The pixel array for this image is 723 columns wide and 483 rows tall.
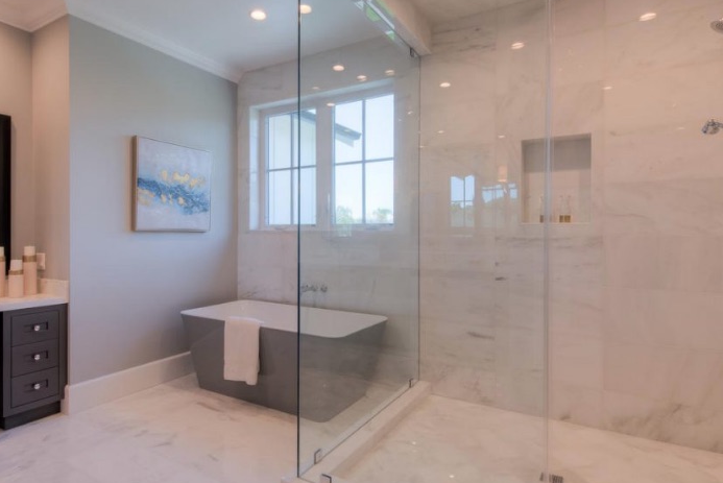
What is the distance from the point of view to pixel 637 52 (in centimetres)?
249

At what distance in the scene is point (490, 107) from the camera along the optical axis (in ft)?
8.83

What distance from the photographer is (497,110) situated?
266 centimetres

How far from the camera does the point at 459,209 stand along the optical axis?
2771mm

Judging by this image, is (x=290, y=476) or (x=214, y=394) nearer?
(x=290, y=476)

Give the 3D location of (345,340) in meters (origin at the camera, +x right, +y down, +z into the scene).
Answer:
(-0.10, 0.58, 2.55)

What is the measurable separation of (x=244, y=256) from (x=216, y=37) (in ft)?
6.06

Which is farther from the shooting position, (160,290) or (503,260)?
(160,290)

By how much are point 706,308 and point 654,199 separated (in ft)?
2.01

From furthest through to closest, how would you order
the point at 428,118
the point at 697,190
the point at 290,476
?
the point at 428,118 > the point at 697,190 > the point at 290,476

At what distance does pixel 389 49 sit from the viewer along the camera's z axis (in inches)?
107

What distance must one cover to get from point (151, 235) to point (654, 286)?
328 centimetres

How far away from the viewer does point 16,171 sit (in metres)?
2.84

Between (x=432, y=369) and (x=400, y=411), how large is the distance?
0.46m

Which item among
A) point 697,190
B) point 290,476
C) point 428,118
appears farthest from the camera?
point 428,118

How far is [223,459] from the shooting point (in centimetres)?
223

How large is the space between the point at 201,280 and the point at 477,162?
7.94 ft

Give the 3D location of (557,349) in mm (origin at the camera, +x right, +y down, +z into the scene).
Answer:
(1166, 651, 2716)

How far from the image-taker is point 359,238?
2.69 meters

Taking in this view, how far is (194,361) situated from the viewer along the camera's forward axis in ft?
10.4

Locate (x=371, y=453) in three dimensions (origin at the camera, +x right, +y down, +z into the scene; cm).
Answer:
(4, 105, 218)

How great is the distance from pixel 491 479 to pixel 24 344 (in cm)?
266

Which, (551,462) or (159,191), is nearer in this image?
(551,462)
